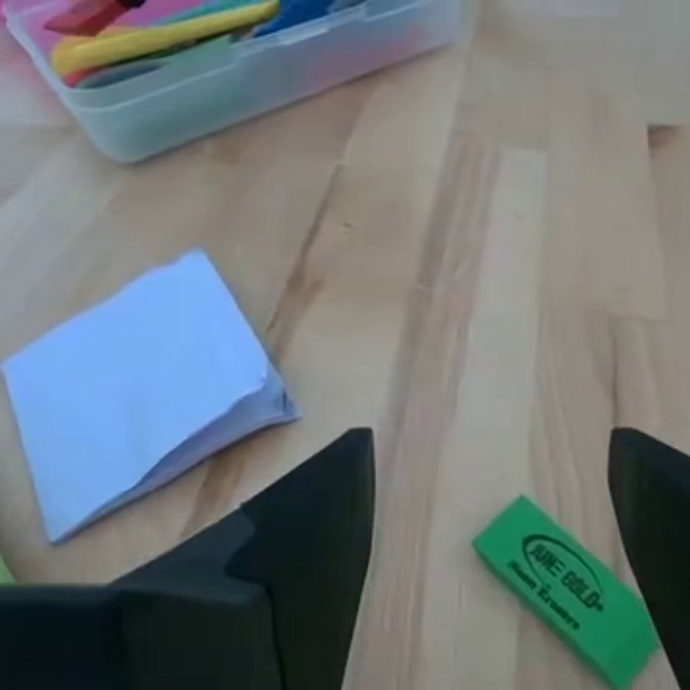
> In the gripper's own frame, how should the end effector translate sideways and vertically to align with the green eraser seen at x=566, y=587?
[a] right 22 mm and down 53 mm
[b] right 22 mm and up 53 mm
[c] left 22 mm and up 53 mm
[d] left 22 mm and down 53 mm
a
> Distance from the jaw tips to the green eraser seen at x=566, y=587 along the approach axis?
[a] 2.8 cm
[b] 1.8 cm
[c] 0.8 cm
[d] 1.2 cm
a
